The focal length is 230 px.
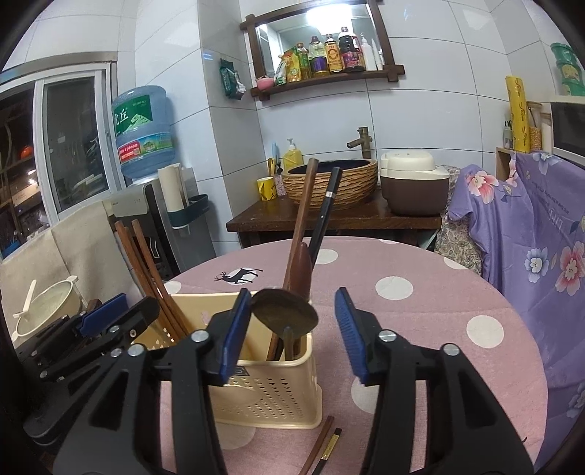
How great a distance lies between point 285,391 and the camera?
0.131 metres

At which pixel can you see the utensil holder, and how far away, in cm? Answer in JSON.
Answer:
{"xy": [263, 384], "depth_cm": 12.7}

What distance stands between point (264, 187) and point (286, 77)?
0.564m

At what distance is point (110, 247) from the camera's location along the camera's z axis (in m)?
0.789

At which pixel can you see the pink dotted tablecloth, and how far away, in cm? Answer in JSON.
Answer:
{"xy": [421, 292], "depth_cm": 33.9}

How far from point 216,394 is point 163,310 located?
0.294ft

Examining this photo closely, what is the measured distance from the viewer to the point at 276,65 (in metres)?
0.943

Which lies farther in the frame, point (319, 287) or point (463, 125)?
point (463, 125)

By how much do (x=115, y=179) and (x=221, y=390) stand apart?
1135 mm

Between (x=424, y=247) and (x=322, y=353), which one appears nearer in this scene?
(x=322, y=353)

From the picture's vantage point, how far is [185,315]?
0.193m

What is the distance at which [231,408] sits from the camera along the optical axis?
165 mm

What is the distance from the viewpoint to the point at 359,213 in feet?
2.361

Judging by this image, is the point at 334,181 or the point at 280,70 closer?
the point at 334,181

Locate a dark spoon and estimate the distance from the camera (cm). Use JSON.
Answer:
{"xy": [285, 312], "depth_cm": 11.5}

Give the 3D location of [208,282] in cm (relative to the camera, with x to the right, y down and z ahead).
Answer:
(-19.7, 10.8, 49.0)

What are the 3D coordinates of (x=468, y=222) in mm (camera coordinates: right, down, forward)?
(543, -42, 537)

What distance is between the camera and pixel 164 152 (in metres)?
0.765

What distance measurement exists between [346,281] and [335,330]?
4.89 inches

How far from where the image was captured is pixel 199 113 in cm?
76.7
